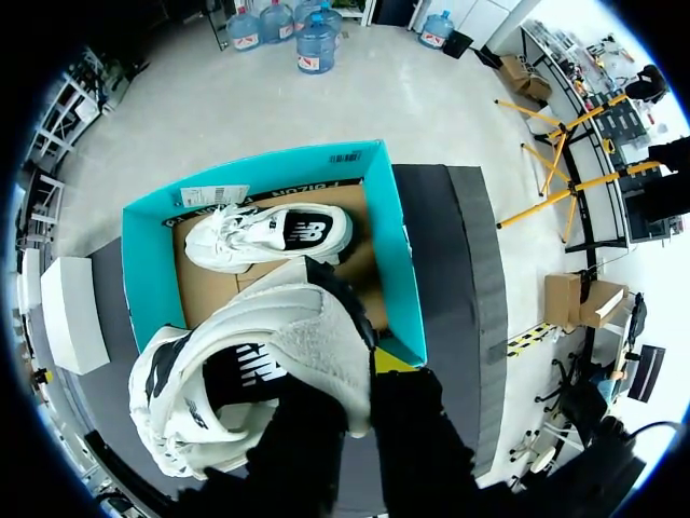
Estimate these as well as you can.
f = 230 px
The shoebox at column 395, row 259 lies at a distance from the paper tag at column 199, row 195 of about 304 mm.
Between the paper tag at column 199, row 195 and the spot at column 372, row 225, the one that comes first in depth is the paper tag at column 199, row 195.
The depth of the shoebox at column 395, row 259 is 296 mm.
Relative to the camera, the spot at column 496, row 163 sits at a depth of 1370 mm.
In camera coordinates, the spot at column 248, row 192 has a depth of 313 mm.
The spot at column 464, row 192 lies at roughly 440 mm from the camera.
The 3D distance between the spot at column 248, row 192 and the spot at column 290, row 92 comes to 1348 mm.
